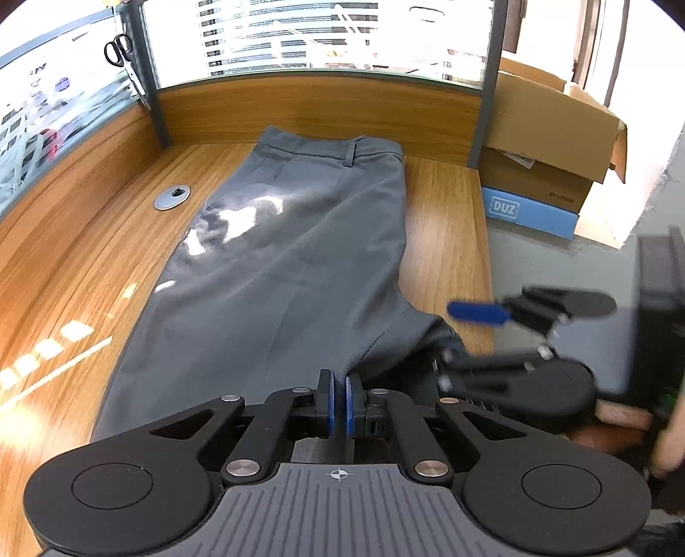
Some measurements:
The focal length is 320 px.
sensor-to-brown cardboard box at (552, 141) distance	38 cm
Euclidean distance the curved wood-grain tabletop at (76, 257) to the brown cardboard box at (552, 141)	74 cm
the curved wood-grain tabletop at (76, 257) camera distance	36 cm
